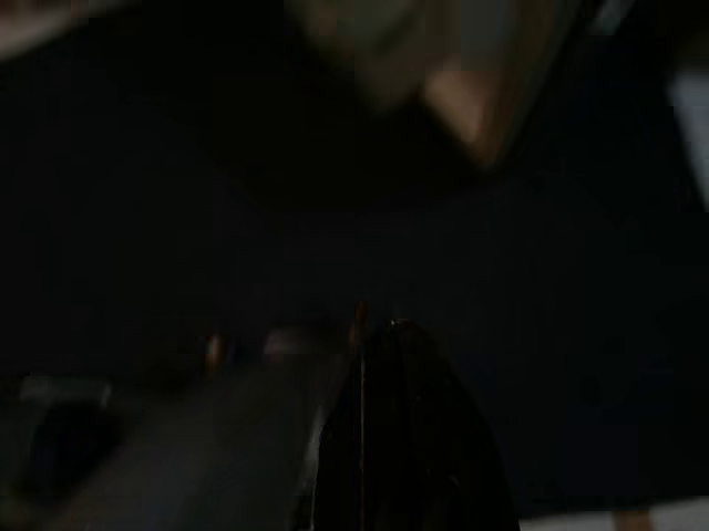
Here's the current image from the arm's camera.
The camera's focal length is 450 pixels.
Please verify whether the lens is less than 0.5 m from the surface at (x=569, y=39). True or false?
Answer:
true
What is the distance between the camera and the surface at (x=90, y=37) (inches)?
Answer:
33.5 in
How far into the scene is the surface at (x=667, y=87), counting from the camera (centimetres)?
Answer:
54.6 cm
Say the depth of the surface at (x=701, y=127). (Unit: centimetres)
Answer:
53.4 cm
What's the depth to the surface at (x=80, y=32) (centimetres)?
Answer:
85.5 cm
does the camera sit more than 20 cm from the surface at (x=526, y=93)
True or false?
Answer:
true
